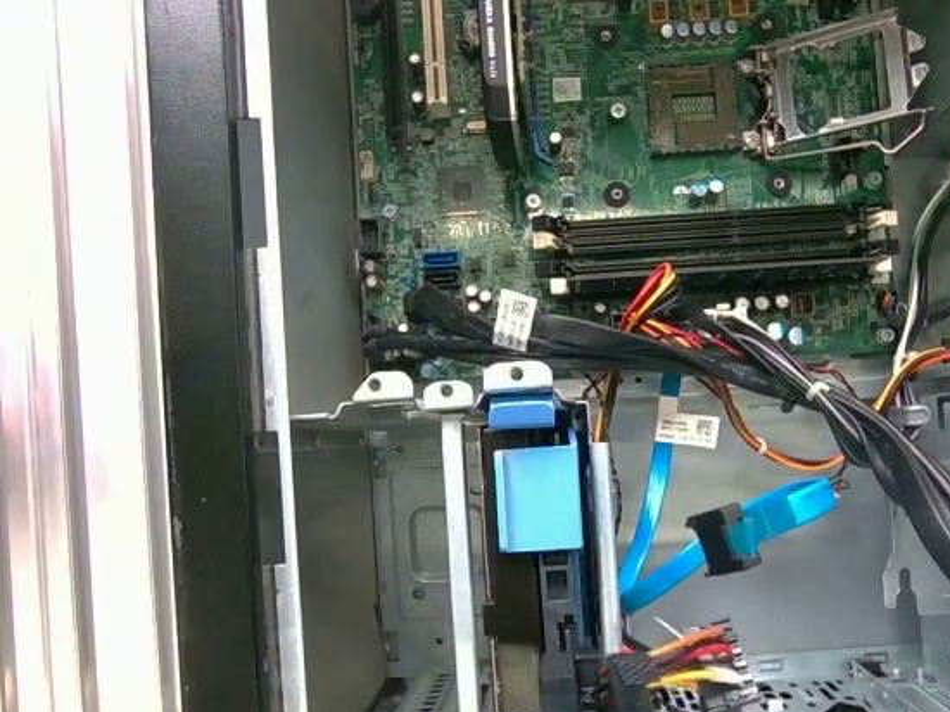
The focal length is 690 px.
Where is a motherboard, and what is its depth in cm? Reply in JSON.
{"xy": [555, 147], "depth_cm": 31.3}
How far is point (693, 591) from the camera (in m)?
0.331
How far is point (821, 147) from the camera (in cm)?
31.4
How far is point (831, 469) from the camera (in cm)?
32.1
